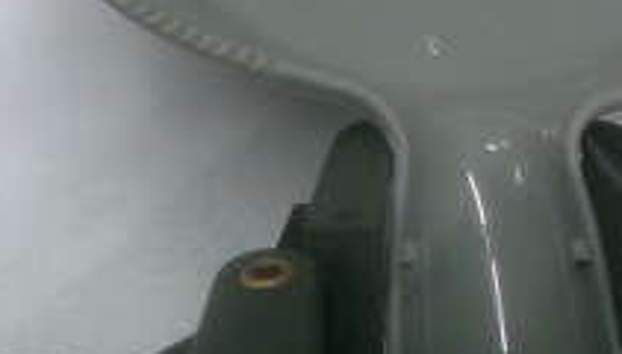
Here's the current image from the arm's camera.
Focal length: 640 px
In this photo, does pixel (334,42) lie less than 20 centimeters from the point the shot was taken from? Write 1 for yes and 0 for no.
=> 1
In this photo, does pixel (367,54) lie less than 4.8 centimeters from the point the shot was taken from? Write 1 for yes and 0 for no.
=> 0
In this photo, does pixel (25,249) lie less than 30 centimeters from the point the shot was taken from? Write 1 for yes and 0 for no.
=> 1
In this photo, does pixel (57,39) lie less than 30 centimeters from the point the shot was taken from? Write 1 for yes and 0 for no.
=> 1
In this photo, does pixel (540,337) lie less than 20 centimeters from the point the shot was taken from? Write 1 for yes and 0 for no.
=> 1
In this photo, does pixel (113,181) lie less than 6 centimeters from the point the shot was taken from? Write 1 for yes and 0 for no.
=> 0
